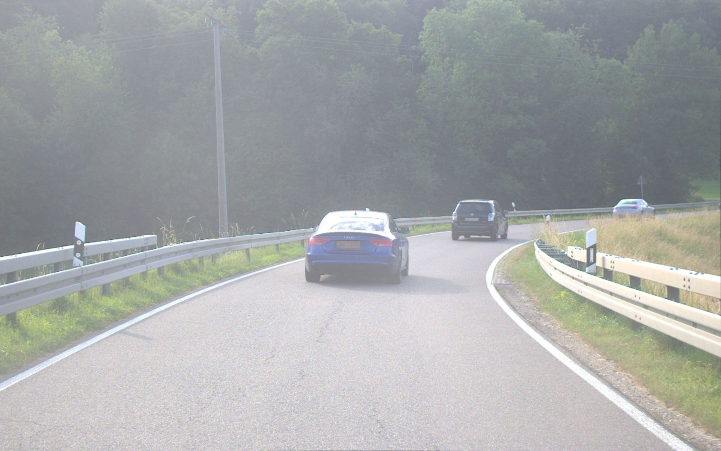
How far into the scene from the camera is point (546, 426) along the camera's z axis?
962 cm

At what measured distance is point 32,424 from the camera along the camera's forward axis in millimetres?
9536

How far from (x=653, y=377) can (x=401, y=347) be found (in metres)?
3.52

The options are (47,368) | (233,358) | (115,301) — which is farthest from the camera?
(115,301)

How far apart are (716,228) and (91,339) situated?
227 feet

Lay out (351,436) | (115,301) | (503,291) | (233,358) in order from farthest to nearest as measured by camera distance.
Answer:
(503,291) → (115,301) → (233,358) → (351,436)

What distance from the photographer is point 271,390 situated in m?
11.2

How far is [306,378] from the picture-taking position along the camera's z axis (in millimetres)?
12008

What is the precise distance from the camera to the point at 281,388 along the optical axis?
1125 cm

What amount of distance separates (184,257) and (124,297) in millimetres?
3404

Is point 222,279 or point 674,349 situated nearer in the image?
point 674,349

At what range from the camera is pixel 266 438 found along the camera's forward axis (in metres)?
9.08

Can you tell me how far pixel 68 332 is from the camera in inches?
581

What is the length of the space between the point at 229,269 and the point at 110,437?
57.2ft

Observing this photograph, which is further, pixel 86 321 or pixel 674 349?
pixel 86 321

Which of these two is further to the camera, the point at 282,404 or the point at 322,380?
the point at 322,380

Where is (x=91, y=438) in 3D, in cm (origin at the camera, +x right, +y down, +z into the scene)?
(-187, 151, 903)

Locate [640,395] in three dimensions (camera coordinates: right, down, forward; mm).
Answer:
(2482, 1522, 11332)

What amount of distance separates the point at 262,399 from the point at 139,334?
17.0ft

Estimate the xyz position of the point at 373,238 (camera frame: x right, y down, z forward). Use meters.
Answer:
(0.27, 0.30, 23.09)

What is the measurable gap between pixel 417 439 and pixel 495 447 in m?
0.62

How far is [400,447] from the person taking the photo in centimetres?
870

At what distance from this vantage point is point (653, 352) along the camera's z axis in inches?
524
